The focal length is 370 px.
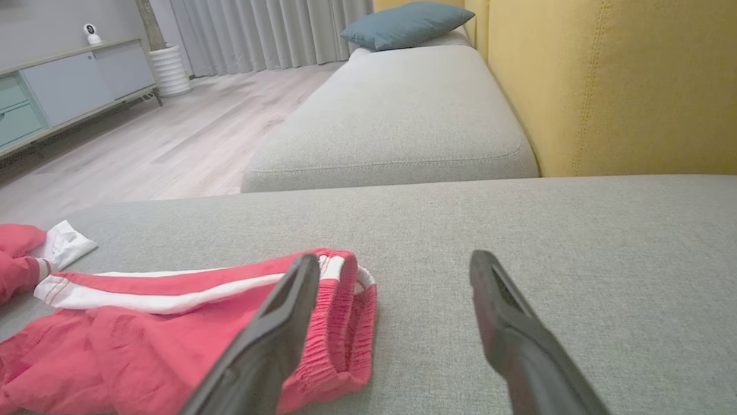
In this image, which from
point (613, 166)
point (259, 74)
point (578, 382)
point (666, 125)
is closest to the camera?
point (578, 382)

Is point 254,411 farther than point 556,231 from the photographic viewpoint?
No

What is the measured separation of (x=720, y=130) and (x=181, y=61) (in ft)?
12.162

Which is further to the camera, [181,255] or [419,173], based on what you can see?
[419,173]

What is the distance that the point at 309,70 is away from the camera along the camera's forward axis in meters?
3.569

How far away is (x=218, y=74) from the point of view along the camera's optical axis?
4.018 meters

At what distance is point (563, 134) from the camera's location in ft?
1.889

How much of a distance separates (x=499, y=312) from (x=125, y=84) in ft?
10.729

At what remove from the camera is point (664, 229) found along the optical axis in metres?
0.326

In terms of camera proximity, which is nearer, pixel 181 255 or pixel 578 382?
pixel 578 382

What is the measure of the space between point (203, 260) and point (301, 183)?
320 millimetres

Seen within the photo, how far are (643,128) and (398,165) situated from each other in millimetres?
363

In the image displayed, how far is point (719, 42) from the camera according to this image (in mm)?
431

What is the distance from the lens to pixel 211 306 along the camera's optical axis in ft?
0.907

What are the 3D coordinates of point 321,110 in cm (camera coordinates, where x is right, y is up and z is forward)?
(-10.7, 22.0, 88.0)

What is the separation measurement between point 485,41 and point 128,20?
3.046 meters

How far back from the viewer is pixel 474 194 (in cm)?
43.6

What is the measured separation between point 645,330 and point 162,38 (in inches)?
153.53

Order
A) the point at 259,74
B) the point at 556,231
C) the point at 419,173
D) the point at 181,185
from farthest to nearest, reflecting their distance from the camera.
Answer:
the point at 259,74 → the point at 181,185 → the point at 419,173 → the point at 556,231

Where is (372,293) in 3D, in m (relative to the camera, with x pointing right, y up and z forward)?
(0.003, -0.064, 0.276)

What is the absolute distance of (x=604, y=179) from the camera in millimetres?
439

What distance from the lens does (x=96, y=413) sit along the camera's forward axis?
24.5 centimetres

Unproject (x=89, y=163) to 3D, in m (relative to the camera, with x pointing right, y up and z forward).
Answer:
(-1.471, 0.232, 2.035)
